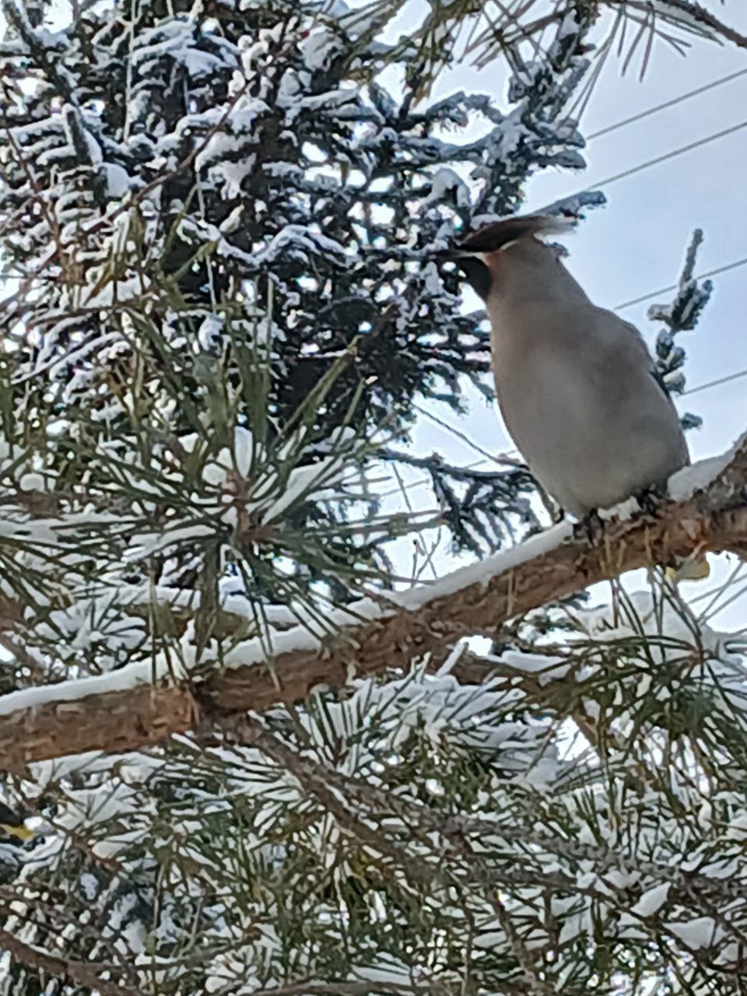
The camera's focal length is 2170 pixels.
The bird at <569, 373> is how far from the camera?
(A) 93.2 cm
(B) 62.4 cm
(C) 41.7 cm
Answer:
(A)
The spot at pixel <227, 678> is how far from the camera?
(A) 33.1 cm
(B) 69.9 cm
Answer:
(B)
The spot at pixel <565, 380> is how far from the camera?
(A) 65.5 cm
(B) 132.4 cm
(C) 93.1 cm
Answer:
(C)
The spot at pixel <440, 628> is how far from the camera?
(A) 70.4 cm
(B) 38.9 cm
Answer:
(A)
